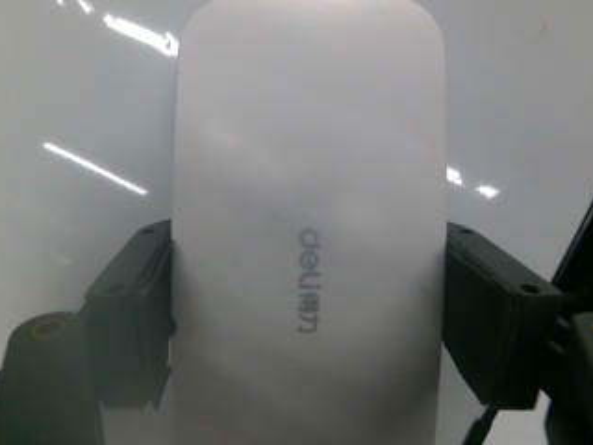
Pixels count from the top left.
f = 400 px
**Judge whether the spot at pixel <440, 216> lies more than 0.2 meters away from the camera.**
Nope.

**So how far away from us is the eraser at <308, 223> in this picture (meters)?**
Depth: 0.09 meters.

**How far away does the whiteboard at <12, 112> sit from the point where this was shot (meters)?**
Looks like 0.14 meters.

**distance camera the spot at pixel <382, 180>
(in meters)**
The depth is 0.09 meters.

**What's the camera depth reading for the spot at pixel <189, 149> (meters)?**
About 0.09 meters from the camera.

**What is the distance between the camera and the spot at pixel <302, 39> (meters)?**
I'd say 0.09 meters.

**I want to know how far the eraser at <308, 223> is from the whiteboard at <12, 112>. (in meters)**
Approximately 0.12 meters.

